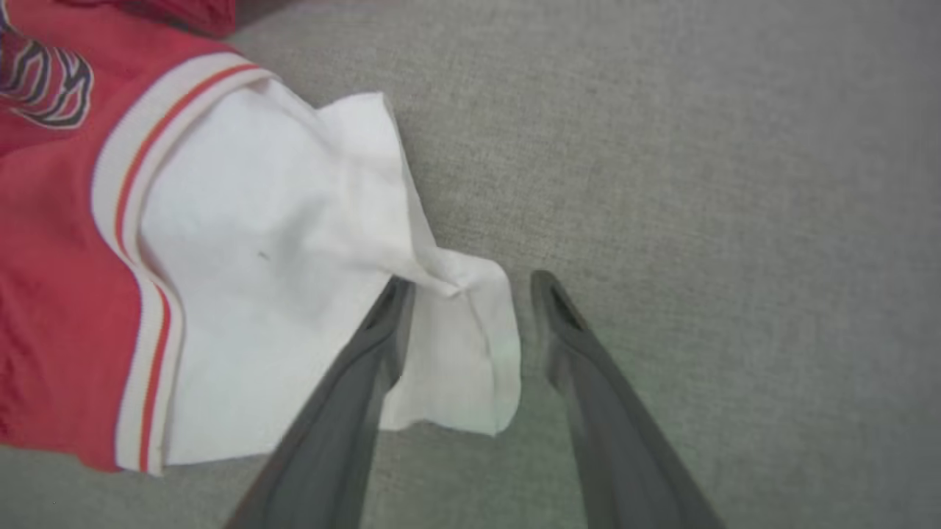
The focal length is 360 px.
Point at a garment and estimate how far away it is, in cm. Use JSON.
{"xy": [142, 384], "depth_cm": 11.2}
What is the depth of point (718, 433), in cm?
10.9
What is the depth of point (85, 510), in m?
0.11
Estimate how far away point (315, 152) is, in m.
0.10
